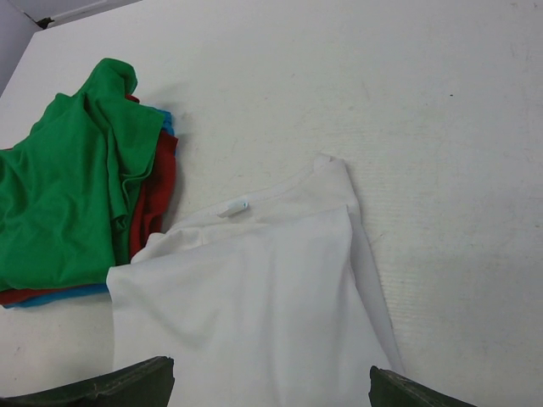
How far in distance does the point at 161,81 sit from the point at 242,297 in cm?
28.5

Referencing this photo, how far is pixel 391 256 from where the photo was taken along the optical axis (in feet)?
0.80

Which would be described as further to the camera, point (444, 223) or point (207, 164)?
point (207, 164)

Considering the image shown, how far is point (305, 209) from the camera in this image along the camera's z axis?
10.89 inches

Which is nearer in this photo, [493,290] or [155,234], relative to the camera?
[493,290]

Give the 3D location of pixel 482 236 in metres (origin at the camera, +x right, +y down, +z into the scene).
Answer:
(0.146, 0.024, 0.227)

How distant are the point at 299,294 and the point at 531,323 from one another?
5.66 inches

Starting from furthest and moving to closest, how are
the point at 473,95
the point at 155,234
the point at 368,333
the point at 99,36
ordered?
the point at 99,36, the point at 155,234, the point at 473,95, the point at 368,333

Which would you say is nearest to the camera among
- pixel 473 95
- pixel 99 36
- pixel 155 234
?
pixel 473 95

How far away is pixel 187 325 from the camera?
10.01 inches

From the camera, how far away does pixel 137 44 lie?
0.44m

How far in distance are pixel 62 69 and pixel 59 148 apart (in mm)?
252

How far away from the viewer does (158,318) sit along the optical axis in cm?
26.1

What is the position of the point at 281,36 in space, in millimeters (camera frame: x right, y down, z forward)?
(12, -177, 354)

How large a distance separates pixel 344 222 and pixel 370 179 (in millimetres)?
53

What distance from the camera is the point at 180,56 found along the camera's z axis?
403mm

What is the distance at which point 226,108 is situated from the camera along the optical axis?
34.8 centimetres

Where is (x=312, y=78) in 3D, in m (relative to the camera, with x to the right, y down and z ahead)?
(0.041, -0.120, 0.321)

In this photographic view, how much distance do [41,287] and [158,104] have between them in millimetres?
225

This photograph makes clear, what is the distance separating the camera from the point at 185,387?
0.24 metres

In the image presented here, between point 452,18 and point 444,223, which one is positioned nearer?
point 444,223

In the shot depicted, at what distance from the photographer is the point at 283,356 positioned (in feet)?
0.73

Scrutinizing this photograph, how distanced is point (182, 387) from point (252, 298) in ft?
0.28
